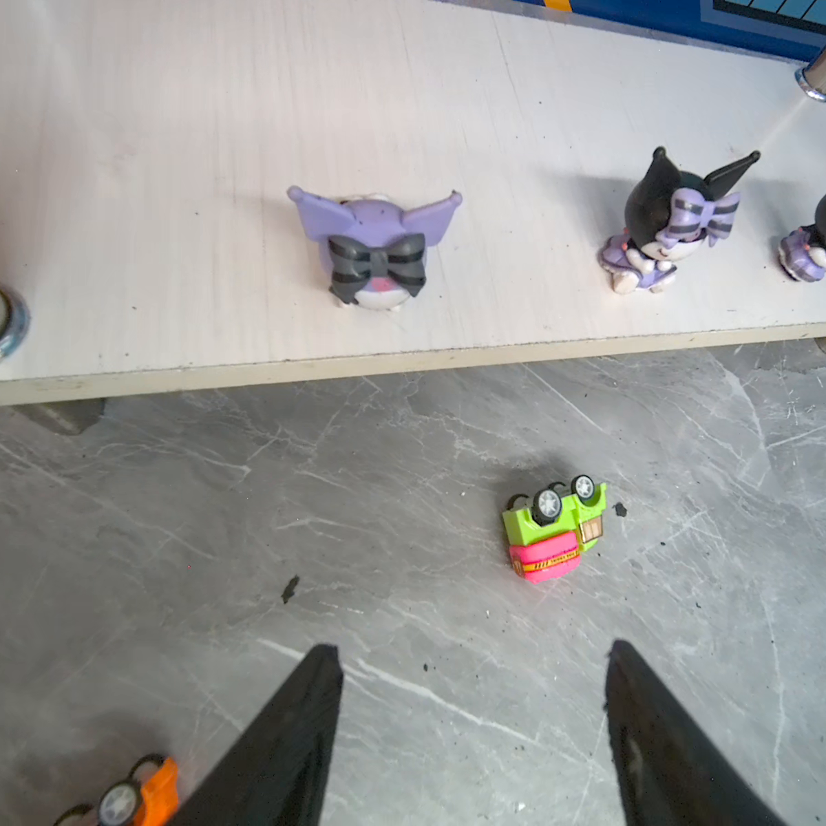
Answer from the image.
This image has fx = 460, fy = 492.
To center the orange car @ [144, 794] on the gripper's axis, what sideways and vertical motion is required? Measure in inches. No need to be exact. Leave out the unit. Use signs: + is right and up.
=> -4, -3
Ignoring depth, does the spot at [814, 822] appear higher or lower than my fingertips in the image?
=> lower
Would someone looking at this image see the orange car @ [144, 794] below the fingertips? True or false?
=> true
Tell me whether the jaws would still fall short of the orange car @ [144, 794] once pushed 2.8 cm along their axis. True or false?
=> false
